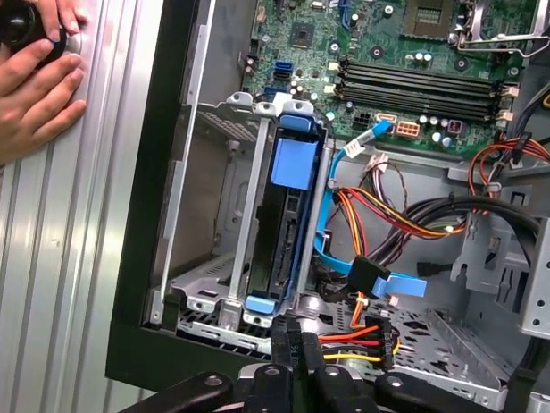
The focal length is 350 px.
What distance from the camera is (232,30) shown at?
11.94 inches

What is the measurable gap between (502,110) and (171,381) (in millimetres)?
328

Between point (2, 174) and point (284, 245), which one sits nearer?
point (284, 245)

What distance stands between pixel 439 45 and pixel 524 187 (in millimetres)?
149

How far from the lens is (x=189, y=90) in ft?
0.65

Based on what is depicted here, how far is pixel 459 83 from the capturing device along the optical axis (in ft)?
1.03

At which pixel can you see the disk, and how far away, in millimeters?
(283, 234), 207 millimeters

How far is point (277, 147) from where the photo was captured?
0.659 ft

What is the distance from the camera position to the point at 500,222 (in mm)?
275

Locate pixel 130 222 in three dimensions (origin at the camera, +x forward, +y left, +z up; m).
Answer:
(0.199, 0.082, -0.009)

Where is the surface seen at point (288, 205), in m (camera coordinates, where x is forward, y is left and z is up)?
(0.210, -0.008, 0.001)

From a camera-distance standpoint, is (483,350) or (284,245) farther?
(483,350)

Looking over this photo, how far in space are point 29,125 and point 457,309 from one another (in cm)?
47.5

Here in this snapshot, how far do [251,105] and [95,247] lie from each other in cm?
29.2

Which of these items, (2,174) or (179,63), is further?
(2,174)

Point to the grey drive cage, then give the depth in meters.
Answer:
(254, 216), 0.212 meters

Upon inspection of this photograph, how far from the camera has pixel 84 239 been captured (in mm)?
400

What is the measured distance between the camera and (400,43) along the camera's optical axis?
32.6 cm

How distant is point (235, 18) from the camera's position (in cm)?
30.4
